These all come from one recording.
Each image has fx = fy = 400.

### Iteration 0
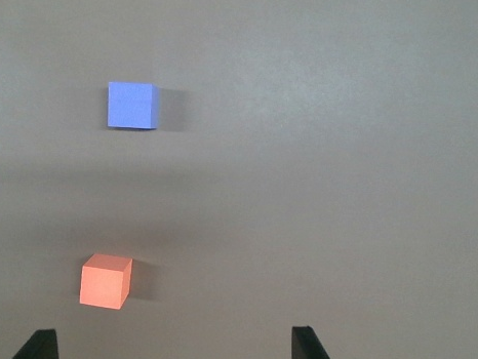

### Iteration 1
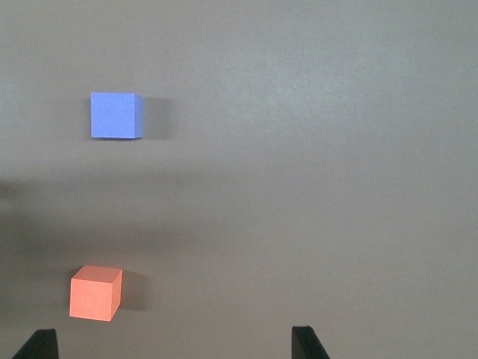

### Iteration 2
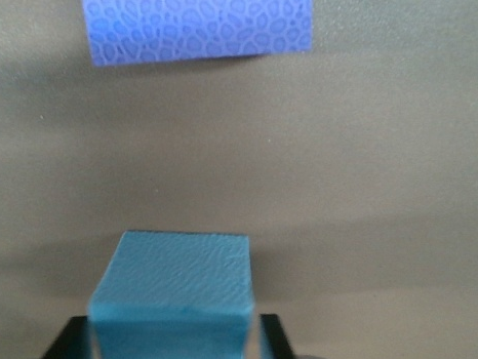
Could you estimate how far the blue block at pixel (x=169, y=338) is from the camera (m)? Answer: It's 0.137 meters away.
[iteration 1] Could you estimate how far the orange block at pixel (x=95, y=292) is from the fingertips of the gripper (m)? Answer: 0.444 meters.
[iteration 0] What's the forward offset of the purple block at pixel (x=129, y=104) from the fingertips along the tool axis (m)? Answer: 0.390 meters more.
